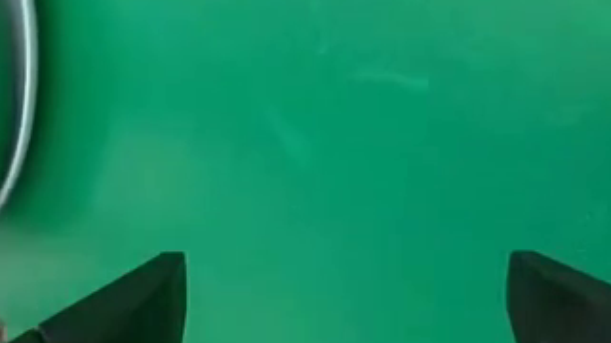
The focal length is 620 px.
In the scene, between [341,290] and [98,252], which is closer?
[341,290]

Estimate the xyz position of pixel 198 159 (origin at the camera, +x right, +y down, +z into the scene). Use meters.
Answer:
(-0.053, -0.006, 0.302)

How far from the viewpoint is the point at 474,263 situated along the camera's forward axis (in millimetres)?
219

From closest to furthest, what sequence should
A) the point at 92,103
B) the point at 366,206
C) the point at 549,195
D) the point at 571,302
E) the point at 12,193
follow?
1. the point at 571,302
2. the point at 549,195
3. the point at 366,206
4. the point at 92,103
5. the point at 12,193

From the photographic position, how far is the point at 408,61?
22.6 cm

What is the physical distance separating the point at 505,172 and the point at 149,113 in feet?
0.619

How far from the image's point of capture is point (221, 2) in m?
0.280

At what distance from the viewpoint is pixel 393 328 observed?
24.3 cm

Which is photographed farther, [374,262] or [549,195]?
[374,262]

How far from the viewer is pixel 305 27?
0.829 feet

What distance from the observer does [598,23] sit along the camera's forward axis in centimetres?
18.6

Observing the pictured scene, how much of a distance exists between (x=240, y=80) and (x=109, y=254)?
0.480 feet

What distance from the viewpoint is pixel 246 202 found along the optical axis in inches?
11.21

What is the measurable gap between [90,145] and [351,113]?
18.4cm

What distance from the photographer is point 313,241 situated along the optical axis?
0.263 m

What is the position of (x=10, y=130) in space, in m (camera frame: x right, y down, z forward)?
(-0.184, -0.026, 0.378)

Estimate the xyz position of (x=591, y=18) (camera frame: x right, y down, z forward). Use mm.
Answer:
(85, -46, 187)

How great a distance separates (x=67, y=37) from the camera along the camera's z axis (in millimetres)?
361

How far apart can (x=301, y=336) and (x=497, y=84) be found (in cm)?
13.8

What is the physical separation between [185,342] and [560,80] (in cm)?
22.6

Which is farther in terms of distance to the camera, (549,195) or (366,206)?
(366,206)

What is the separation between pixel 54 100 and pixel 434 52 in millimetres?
257

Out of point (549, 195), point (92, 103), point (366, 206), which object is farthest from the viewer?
point (92, 103)
